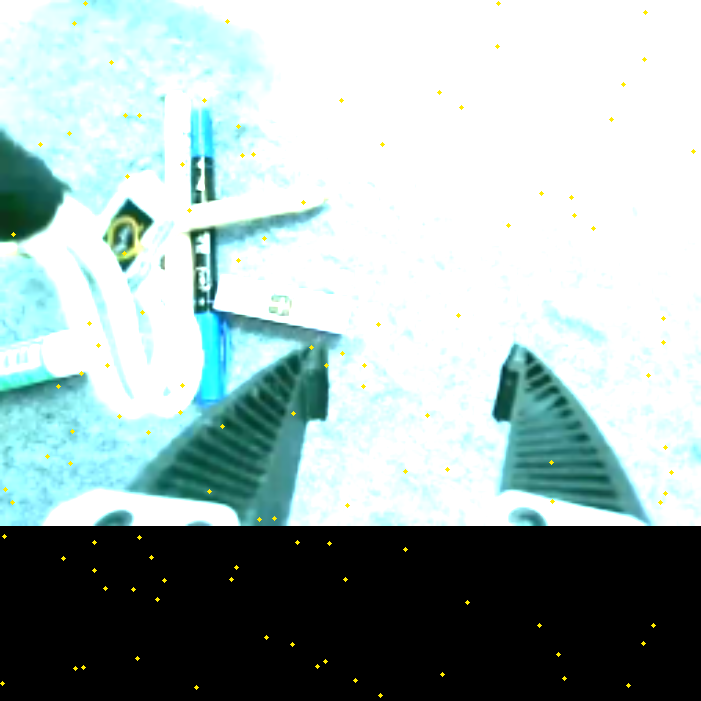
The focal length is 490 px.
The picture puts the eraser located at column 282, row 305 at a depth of 0.220 m.
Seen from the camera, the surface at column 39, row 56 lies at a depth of 0.246 m.
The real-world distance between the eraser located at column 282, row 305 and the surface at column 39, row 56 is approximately 0.177 m.
